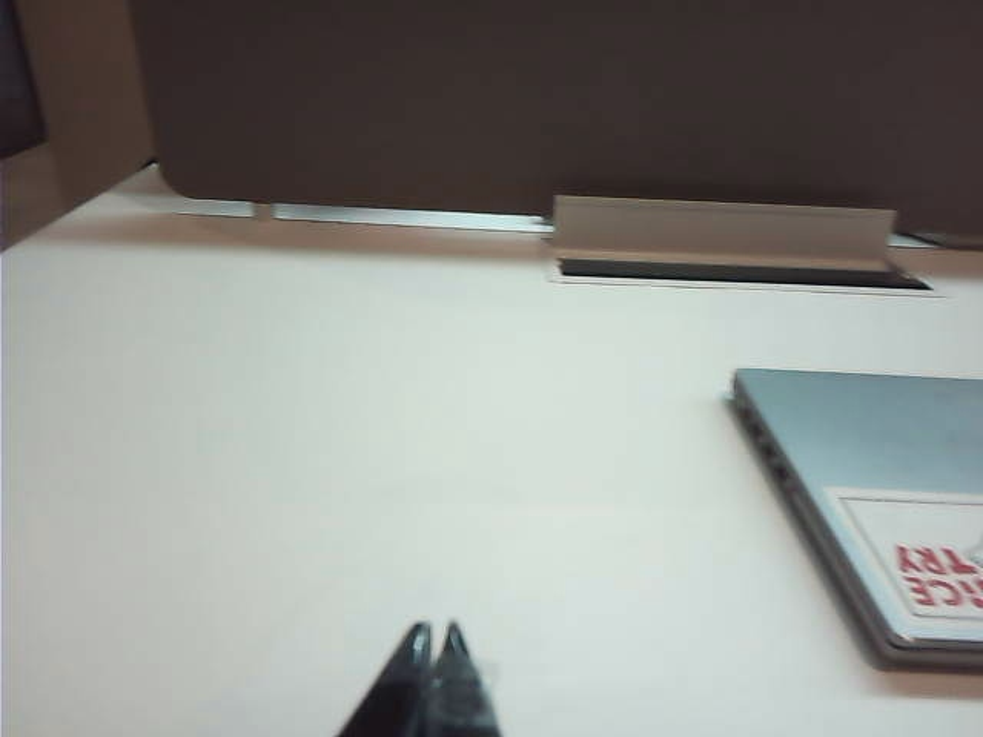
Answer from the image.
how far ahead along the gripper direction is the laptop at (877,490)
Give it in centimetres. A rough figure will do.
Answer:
22 centimeters
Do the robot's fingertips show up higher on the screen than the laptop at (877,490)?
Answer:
no
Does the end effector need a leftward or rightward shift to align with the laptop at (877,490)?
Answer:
right
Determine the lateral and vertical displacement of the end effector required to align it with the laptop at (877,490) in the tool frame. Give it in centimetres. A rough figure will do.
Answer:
right 20 centimeters, down 15 centimeters
